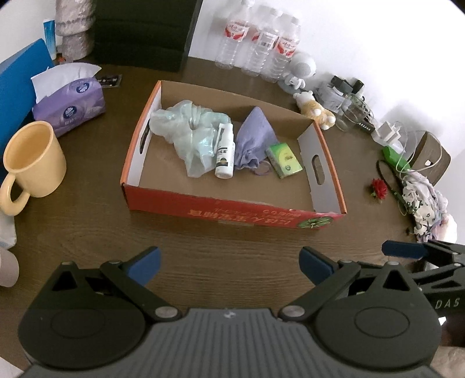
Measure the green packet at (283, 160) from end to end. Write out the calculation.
Physical size ≈ 6.8 cm
Opposite edges: (274, 144), (292, 174)
Size in pixels = √((292 − 274)² + (174 − 144)²) = 35 px
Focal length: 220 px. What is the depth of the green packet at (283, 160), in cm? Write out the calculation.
Distance = focal length × physical size / size in pixels = 220 × 6.8 / 35 = 42.7 cm
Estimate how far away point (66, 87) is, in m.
0.268
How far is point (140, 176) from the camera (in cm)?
31.7
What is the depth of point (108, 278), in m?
0.075
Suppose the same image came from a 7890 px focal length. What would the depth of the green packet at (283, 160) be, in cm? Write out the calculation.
Distance = focal length × physical size / size in pixels = 7890 × 6.8 / 35 = 1532.9 cm
